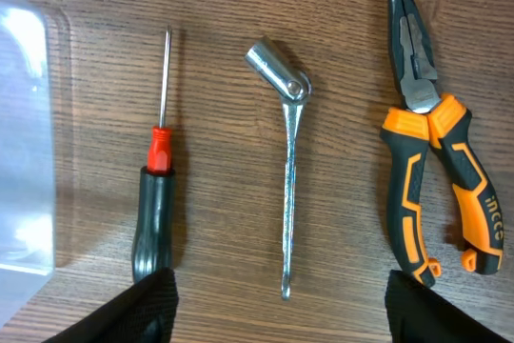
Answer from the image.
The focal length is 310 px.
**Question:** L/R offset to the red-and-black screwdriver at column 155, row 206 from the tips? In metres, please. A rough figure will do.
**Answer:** 0.07 metres left

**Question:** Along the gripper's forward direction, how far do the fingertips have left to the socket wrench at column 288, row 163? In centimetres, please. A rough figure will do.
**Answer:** 8 centimetres

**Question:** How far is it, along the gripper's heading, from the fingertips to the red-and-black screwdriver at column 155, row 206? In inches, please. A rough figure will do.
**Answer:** 3 inches

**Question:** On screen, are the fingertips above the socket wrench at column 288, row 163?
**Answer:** no

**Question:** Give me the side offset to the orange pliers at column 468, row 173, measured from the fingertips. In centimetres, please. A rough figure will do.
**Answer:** 9 centimetres right

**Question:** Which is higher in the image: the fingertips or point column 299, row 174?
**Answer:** point column 299, row 174

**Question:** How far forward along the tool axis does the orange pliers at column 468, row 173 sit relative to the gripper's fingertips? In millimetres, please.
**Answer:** 66 millimetres

